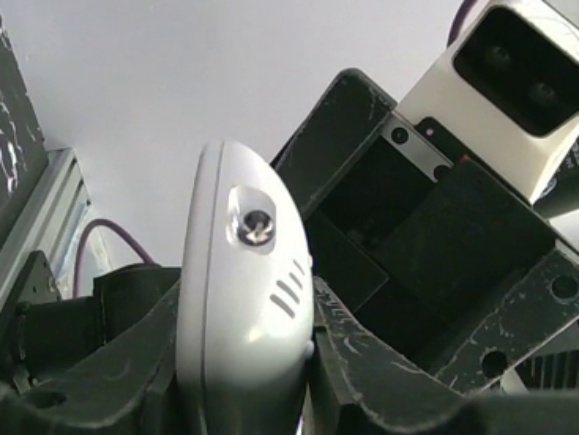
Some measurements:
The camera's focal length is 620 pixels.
[request] Give me the range from the camera to pixel <328, 208>.
[reply] 9.3 inches.
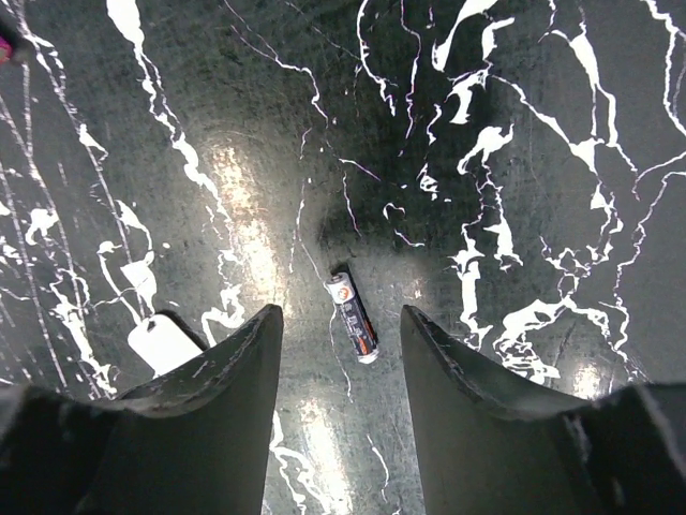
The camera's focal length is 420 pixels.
[request] Give me the range from the camera to pixel <438, 335>.
[reply] 4.4 inches.
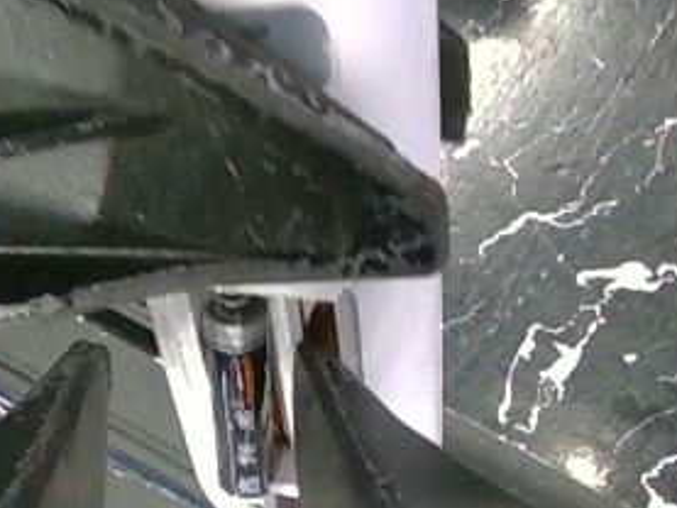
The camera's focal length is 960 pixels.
[request] Give me the range from the camera to pixel <118, 426>.
[reply] 15.0 inches.
